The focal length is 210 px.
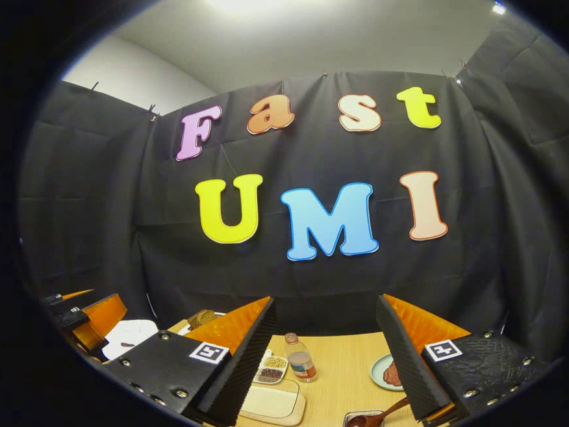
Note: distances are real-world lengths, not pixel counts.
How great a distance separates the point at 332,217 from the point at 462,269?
23.01 inches

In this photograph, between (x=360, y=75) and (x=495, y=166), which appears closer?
(x=495, y=166)

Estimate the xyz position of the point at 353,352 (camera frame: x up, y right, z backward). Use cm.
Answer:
(-49.7, 18.6, -49.2)

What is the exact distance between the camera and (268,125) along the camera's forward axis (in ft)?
2.817

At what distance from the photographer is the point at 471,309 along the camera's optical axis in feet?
1.660

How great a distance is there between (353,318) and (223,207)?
724mm

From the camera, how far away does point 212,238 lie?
84.9 centimetres

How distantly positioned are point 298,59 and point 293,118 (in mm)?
1555

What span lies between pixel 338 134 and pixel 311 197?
1.052 ft

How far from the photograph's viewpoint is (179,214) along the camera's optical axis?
91.2cm

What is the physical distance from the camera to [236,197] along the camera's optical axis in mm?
850

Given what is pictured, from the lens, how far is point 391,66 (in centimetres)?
144.2

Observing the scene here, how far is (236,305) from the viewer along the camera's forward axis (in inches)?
31.50

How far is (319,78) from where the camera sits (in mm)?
848

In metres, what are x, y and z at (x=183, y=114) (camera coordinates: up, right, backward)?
(0.634, -0.623, -0.990)

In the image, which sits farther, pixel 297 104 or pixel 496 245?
pixel 297 104

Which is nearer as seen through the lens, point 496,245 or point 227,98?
point 496,245

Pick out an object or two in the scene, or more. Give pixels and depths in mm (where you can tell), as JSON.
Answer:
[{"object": "rice cooker", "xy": [129, 337]}, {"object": "dark spoon", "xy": [373, 422]}, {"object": "rice tray", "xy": [270, 402]}, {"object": "small bottle", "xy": [300, 356], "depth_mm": 382}]
